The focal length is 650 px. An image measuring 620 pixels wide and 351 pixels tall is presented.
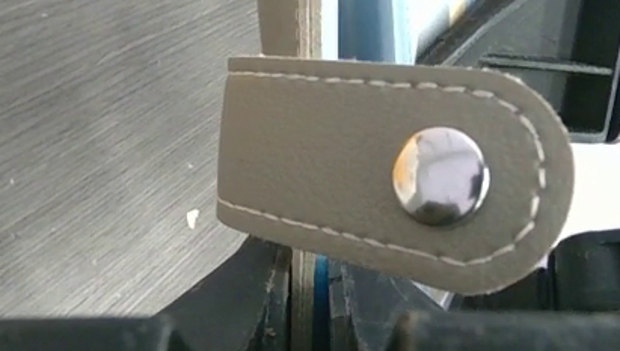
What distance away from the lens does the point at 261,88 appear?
0.086 metres

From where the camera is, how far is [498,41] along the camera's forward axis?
19.7cm

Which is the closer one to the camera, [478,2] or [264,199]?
[264,199]

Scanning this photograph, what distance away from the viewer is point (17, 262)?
256mm

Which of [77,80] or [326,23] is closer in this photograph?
[326,23]

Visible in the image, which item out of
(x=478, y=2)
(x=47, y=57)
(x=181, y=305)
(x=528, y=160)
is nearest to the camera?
(x=528, y=160)

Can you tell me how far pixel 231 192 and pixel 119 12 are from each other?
0.262m

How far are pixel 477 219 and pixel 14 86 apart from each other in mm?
247

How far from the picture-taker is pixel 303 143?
82mm

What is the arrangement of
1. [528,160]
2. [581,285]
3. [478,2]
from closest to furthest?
[528,160], [478,2], [581,285]

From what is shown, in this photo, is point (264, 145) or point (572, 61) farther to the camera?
point (572, 61)

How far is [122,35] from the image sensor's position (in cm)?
32.1

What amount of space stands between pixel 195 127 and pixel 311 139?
0.277 m

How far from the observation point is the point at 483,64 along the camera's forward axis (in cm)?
19.7

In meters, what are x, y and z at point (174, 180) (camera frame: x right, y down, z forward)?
(-0.068, 0.002, 0.330)

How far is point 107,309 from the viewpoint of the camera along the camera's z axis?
0.284m

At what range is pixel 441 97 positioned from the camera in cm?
7.1

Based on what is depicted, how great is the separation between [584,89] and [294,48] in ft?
0.473

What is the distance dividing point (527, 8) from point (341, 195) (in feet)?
0.477

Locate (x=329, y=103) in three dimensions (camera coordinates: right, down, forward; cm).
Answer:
(0.2, -0.9, 7.9)

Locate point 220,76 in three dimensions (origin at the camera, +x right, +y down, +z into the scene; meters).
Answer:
(-0.051, -0.058, 0.376)

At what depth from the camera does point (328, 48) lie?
105 millimetres

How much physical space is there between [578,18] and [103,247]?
0.212 m
